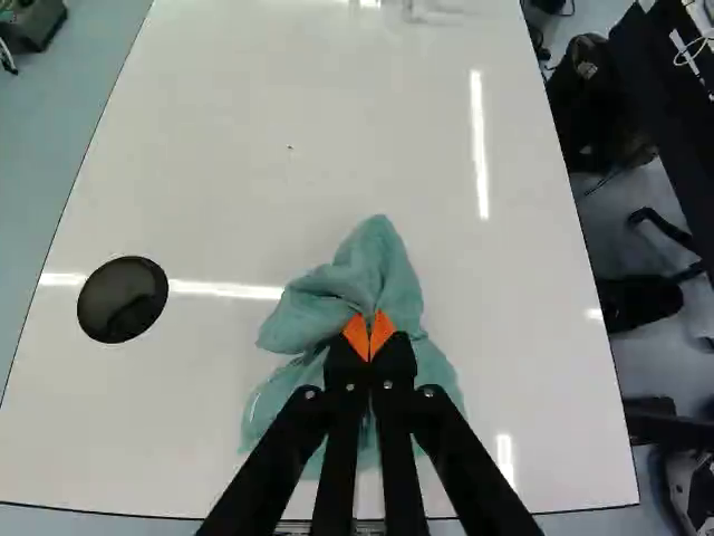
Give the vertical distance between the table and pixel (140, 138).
0.0 cm.

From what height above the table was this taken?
27.3 cm.

